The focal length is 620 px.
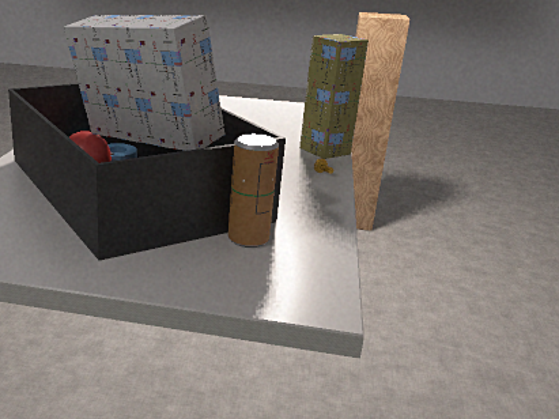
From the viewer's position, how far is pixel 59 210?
81.6 cm

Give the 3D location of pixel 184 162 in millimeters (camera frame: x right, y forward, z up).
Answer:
(-114, 735, 57)

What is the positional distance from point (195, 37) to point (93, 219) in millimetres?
249

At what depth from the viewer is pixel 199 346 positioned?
2.001 metres

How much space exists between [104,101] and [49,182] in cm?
13.7

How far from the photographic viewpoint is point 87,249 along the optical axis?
0.737 m

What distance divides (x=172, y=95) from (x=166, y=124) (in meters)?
0.045

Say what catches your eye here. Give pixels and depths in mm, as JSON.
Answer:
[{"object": "can", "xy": [252, 189], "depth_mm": 750}, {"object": "box", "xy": [148, 78], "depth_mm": 770}]

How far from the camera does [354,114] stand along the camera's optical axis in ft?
3.709

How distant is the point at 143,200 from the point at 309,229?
0.242m

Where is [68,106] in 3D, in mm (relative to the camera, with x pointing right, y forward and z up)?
(-350, 1003, 173)

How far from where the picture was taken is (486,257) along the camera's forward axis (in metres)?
2.818

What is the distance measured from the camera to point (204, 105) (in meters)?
0.781

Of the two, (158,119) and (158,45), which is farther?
(158,119)

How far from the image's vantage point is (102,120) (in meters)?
0.864

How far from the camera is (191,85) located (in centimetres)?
75.3

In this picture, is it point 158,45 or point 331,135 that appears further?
point 331,135
